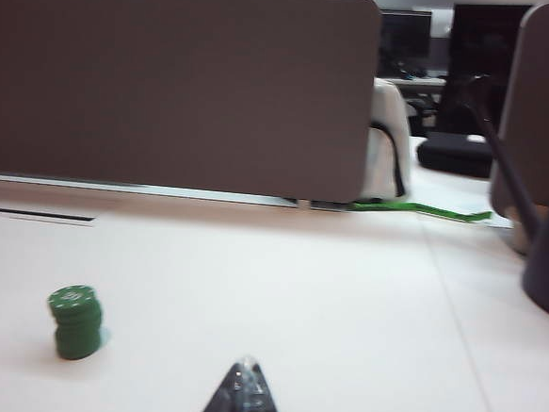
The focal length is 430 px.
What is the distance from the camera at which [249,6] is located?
2.090ft

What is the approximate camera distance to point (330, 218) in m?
0.72

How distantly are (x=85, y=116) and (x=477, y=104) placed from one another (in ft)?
2.11

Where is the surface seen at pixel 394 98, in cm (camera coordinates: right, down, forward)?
(20.7, -18.6, 73.4)

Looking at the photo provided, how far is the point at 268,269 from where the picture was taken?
1.830 ft

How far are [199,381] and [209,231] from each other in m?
0.31

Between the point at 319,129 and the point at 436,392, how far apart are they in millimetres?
433

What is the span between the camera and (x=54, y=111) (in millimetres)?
759

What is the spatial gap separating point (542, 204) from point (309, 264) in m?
0.40

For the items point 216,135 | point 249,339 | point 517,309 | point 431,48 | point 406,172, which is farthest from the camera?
point 431,48

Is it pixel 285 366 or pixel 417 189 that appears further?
pixel 417 189

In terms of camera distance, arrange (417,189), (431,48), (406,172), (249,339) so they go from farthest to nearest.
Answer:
(431,48)
(417,189)
(406,172)
(249,339)

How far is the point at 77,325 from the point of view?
0.39 m

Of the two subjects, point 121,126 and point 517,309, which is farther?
point 121,126

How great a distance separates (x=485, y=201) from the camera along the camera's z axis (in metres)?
0.82

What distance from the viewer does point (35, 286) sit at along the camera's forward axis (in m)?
0.51

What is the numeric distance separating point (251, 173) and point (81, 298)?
0.40 meters

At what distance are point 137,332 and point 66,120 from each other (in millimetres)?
484

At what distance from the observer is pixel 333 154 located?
2.302 feet

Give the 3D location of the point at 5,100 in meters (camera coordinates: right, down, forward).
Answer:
(-0.474, -0.186, 0.767)

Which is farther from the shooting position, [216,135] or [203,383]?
[216,135]

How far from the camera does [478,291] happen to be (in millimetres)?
523

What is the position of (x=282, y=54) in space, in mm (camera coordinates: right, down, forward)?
(12, -233, 655)
